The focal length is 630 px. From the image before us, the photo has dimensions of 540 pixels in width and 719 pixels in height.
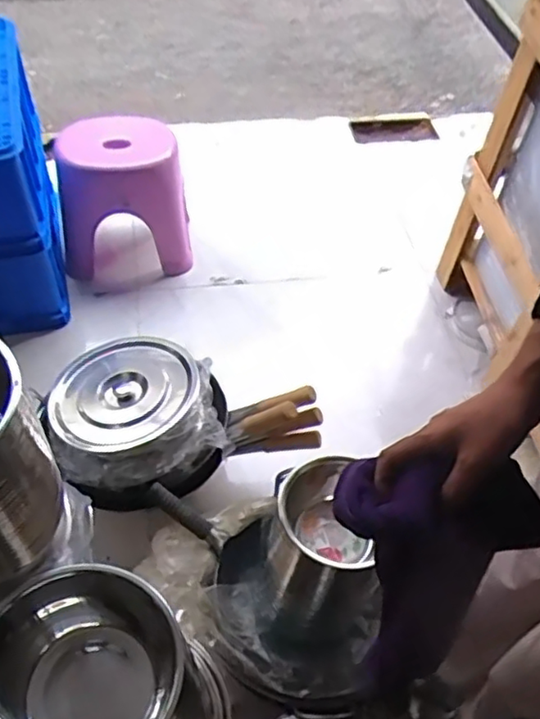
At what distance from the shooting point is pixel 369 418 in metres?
1.696

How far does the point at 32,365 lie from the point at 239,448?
72.0cm

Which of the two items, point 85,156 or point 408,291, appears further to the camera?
point 408,291

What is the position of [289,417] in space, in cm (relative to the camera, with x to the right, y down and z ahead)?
(3.3, 10.4, 110.4)

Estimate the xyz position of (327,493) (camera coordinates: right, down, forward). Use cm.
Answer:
(8.5, 20.1, 93.3)

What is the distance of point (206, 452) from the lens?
117.7 centimetres

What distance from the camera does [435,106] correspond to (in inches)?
105.01

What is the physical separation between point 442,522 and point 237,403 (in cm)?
181.5

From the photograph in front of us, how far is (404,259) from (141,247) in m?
0.956

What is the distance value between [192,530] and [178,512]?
0.042 metres

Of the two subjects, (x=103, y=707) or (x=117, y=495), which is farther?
(x=117, y=495)

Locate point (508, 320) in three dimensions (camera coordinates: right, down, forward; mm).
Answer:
(540, -80, 1508)

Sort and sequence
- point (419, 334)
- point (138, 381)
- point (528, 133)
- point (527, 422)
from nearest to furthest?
point (527, 422), point (138, 381), point (528, 133), point (419, 334)

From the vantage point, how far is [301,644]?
1038 mm

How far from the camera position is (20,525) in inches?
32.77

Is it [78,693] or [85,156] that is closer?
[78,693]

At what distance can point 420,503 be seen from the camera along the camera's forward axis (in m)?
0.493

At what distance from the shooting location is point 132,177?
5.255 ft

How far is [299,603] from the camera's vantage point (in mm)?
964

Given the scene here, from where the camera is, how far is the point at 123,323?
1.740 metres

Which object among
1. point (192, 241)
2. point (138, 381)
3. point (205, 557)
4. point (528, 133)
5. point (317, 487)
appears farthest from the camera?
point (192, 241)

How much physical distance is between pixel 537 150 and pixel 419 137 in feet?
3.201

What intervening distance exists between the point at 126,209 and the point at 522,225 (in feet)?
3.106
